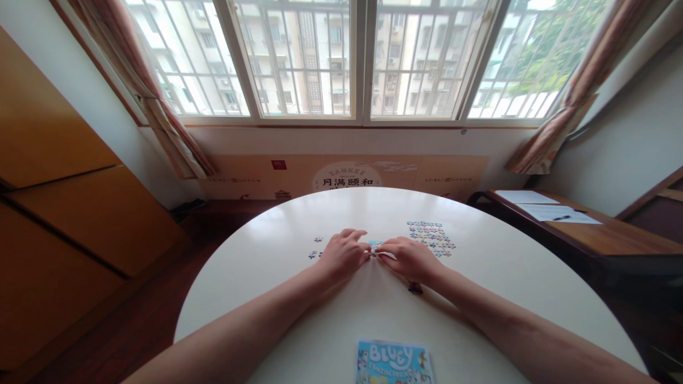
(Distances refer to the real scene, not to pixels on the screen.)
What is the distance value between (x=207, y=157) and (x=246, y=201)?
53.9 centimetres

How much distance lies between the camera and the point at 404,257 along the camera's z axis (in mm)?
311

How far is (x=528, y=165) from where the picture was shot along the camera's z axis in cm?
124.5

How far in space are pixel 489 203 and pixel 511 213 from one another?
20.4cm

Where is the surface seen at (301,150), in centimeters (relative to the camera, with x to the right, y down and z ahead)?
(-29.3, -40.8, 134.9)

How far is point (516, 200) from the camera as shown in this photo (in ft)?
3.656

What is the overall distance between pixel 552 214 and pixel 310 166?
160.0 centimetres

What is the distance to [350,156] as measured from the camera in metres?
1.380

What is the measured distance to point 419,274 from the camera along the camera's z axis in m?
0.291

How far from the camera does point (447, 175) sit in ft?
4.794

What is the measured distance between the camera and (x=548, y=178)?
1250 millimetres

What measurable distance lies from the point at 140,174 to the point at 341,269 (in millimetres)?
1867

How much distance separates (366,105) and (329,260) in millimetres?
1299

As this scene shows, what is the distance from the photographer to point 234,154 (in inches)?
55.30

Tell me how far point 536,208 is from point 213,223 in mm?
2255

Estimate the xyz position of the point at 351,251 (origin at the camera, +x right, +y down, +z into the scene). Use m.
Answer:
(0.020, 0.150, 0.332)

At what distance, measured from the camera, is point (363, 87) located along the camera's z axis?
113.3 centimetres

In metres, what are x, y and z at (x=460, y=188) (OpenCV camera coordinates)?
(1.091, -0.047, 1.540)
